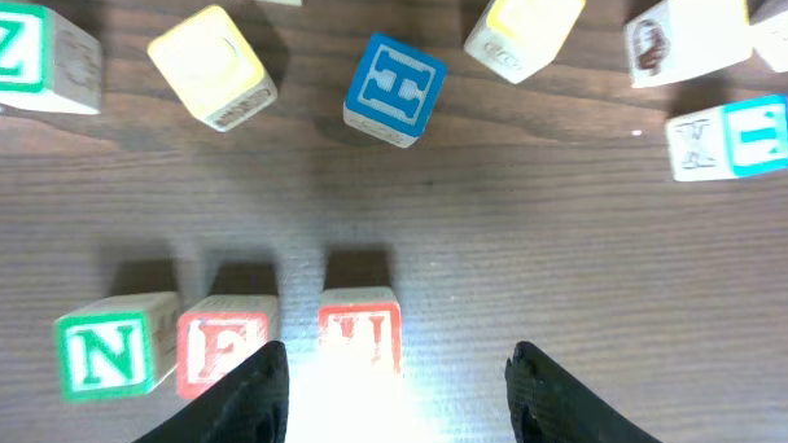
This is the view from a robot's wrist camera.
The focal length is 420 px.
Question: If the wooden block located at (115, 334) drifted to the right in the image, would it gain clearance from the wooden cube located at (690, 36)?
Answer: No

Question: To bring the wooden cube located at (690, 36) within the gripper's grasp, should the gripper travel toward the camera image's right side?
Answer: Yes

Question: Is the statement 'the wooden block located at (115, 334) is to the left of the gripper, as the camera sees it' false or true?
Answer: True

